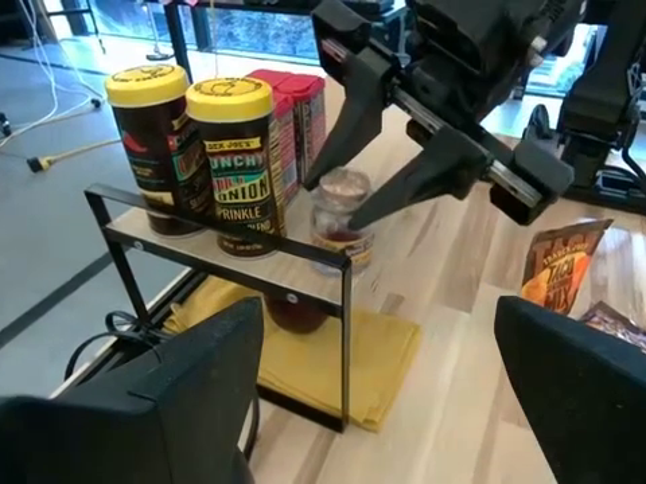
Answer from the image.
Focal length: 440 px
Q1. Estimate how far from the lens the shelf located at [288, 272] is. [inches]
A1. ~11.3 in

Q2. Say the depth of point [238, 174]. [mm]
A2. ~263 mm

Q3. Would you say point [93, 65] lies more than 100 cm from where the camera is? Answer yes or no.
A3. Yes

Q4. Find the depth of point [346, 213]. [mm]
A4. ~262 mm

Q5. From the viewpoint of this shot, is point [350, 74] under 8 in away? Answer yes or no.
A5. No

